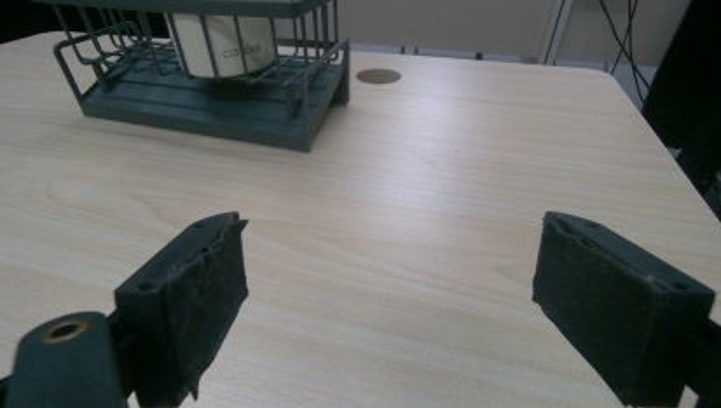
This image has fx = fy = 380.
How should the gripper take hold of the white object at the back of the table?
Grip it gently by its sides and ease it clear of the wires around it before moving it away.
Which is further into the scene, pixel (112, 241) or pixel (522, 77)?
Pixel (522, 77).
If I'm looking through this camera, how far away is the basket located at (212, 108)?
12.4 in.
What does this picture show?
A gripper's two dark jaws are open over a light wood-grain table, with a dark wire rack holding a white cup near the back left.
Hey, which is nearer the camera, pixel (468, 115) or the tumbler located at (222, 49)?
The tumbler located at (222, 49).
